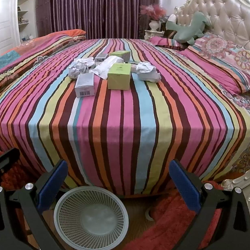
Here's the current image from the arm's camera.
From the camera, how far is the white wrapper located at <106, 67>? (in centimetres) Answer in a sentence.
The distance from the camera to the white wrapper located at <106, 67> is 37.1 centimetres.

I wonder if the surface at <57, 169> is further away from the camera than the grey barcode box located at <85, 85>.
No.

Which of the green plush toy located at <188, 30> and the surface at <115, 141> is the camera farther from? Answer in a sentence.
In terms of distance to the camera, between the green plush toy located at <188, 30> and the surface at <115, 141> the larger belongs to the green plush toy located at <188, 30>.

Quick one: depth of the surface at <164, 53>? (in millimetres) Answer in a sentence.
The surface at <164, 53> appears at a camera distance of 731 millimetres.

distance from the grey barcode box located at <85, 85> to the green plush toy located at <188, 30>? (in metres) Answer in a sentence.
A string stretched from the grey barcode box located at <85, 85> to the green plush toy located at <188, 30> would measure 1.069 metres.

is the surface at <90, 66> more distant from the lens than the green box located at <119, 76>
Yes.

